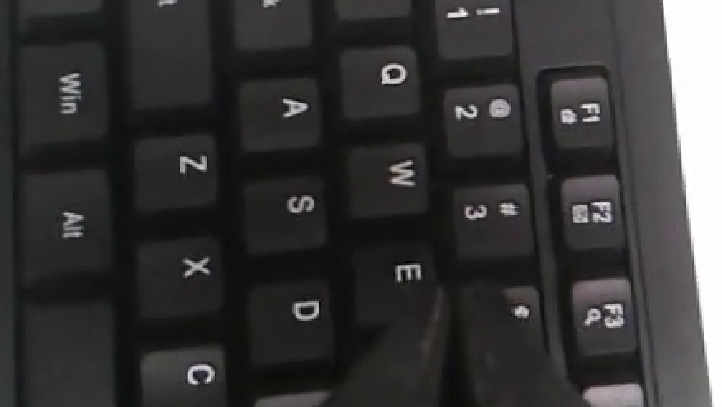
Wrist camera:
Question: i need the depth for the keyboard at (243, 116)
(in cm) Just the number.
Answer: 15.1

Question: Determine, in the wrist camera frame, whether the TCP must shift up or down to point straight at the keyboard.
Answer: up

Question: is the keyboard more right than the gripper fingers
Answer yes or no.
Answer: no

